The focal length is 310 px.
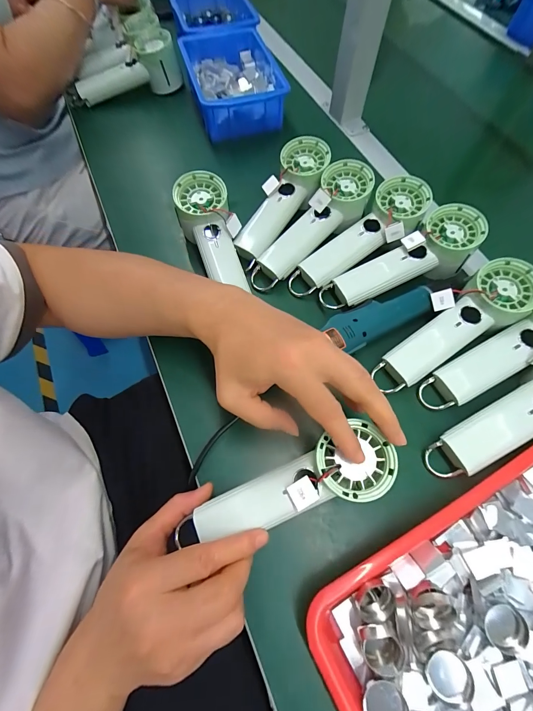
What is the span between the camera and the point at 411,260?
1.160 feet

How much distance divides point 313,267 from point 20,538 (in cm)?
39.1

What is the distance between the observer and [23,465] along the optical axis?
289 mm

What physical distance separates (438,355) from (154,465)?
1.266 ft

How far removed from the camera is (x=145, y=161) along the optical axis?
0.594 metres

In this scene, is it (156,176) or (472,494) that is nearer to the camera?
(472,494)

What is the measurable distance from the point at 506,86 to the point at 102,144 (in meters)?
0.807

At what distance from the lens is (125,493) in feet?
1.382

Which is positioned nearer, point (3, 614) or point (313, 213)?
point (3, 614)

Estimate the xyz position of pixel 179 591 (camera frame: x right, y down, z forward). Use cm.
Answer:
(-6.1, 16.4, 21.6)

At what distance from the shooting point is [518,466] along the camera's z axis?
28.0 cm

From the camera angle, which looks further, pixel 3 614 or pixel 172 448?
pixel 172 448

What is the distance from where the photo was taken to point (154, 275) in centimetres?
29.5

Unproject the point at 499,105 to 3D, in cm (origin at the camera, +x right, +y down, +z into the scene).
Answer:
(49.1, -52.7, 65.4)

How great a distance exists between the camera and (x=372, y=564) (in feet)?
0.818

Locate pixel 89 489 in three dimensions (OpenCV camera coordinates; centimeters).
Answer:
(-19.2, 14.5, 33.6)

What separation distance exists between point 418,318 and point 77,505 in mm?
415

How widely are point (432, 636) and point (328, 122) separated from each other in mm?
657

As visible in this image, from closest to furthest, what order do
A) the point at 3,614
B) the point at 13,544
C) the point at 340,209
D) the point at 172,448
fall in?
the point at 3,614
the point at 13,544
the point at 340,209
the point at 172,448

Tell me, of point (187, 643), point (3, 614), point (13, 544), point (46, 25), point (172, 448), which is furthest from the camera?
point (46, 25)

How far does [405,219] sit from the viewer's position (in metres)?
0.350

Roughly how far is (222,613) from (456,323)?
32.8cm

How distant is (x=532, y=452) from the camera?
282 millimetres
